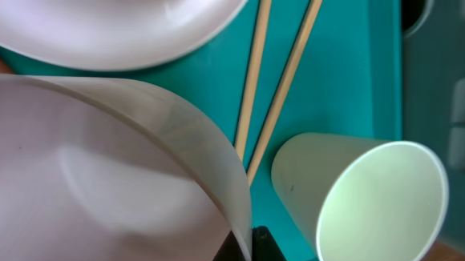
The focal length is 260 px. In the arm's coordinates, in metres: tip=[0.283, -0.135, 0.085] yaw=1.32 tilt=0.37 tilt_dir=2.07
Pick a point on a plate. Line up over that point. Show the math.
Plate: at (111, 35)
Spot straight below the gripper: (212, 166)
Offset right in the picture ≈ -0.056 m
Offset up in the picture ≈ 0.082 m
Picture right, in the arm's axes = (cos(yaw), sin(yaw)) = (cos(1.32), sin(1.32)) = (0.248, 0.969)
Picture up, in the arm's axes = (-sin(yaw), cos(yaw)) = (-0.969, 0.248)
Move = offset right × picture right + offset up × picture up = -0.056 × (0.248, 0.969) + 0.082 × (-0.969, 0.248) = (-0.093, -0.034) m
New position = tip + move = (0.283, -0.135) + (-0.093, -0.034) = (0.190, -0.169) m
Length of the move = √((-0.093)² + (-0.034)²) = 0.099 m
Lined up to begin with (within 0.02 m)? 0.099 ≥ 0.02, so no
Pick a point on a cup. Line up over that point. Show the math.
Cup: at (361, 186)
Spot straight below the gripper: (212, 166)
Offset right in the picture ≈ 0.097 m
Offset up in the picture ≈ -0.011 m
Picture right, in the arm's axes = (cos(yaw), sin(yaw)) = (cos(1.32), sin(1.32)) = (0.248, 0.969)
Picture up, in the arm's axes = (-sin(yaw), cos(yaw)) = (-0.969, 0.248)
Move = offset right × picture right + offset up × picture up = 0.097 × (0.248, 0.969) + (-0.011) × (-0.969, 0.248) = (0.035, 0.091) m
New position = tip + move = (0.283, -0.135) + (0.035, 0.091) = (0.318, -0.044) m
Length of the move = √(0.035² + 0.091²) = 0.097 m
Lined up to begin with (within 0.02 m)? 0.097 ≥ 0.02, so no
